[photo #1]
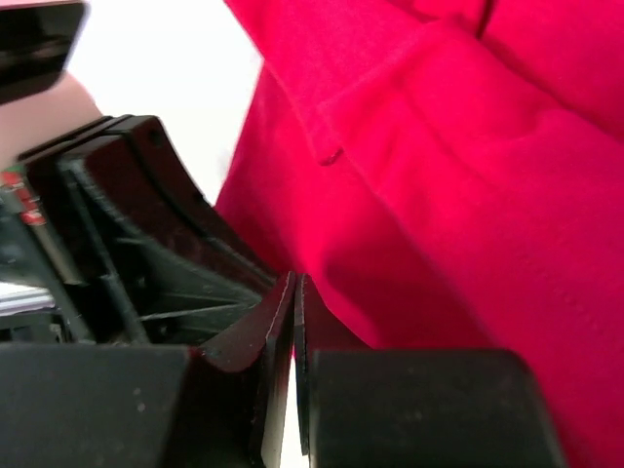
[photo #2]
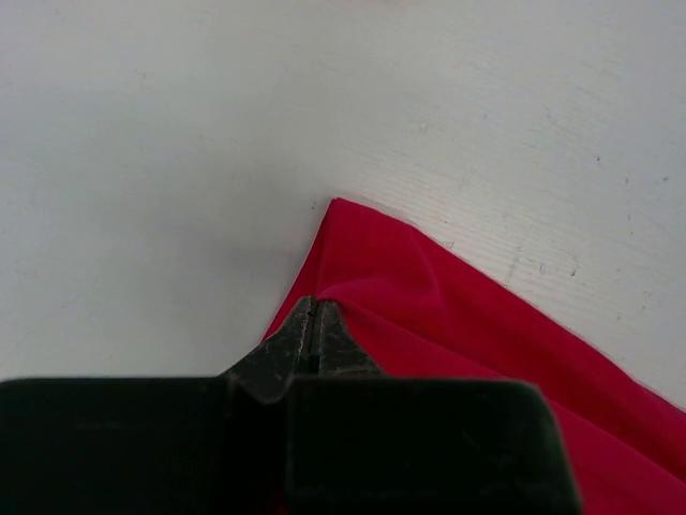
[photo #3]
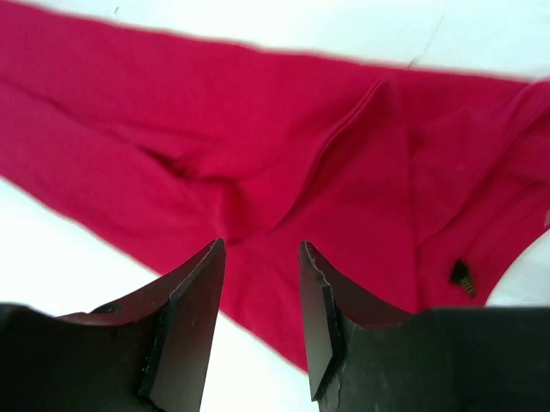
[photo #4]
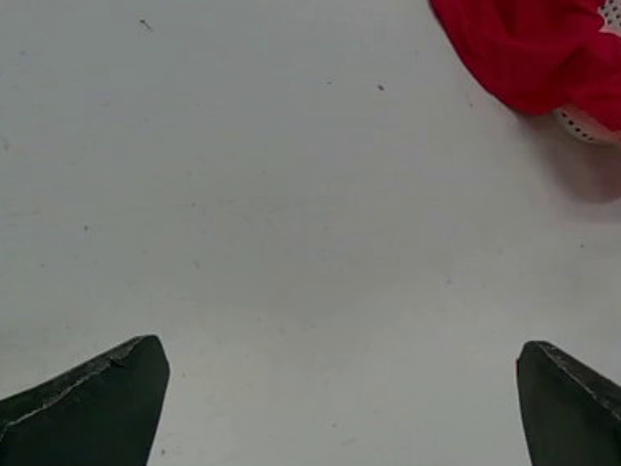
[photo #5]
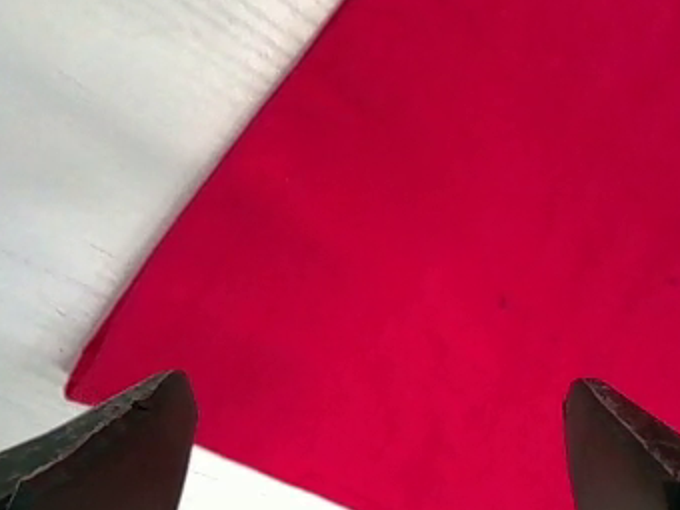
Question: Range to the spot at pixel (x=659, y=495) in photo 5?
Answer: 89 mm.

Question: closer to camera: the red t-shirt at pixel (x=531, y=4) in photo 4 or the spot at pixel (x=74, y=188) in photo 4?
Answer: The spot at pixel (x=74, y=188) in photo 4.

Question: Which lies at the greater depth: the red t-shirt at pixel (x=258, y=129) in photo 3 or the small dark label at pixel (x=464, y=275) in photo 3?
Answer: The red t-shirt.

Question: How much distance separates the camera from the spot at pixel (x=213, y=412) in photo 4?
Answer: 385 mm.

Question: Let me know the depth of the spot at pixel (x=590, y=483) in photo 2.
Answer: 217 mm.

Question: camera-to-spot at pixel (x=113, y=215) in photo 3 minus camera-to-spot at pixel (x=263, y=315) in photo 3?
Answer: 68 mm.

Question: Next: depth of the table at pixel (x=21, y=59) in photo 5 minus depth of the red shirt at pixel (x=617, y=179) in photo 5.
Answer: -53 mm.

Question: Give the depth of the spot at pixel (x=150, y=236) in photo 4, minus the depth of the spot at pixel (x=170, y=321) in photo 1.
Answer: 233 mm.

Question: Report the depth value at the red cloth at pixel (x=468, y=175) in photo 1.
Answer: 112 mm.

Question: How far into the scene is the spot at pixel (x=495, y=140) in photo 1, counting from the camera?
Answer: 106 mm.

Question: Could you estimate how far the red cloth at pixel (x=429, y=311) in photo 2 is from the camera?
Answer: 214 mm.

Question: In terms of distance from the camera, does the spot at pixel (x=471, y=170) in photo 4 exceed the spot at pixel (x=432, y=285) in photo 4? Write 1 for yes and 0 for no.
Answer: 1

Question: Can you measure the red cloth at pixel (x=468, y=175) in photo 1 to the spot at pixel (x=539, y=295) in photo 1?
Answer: 39 mm.

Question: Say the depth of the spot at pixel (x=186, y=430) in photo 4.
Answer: 374 mm.

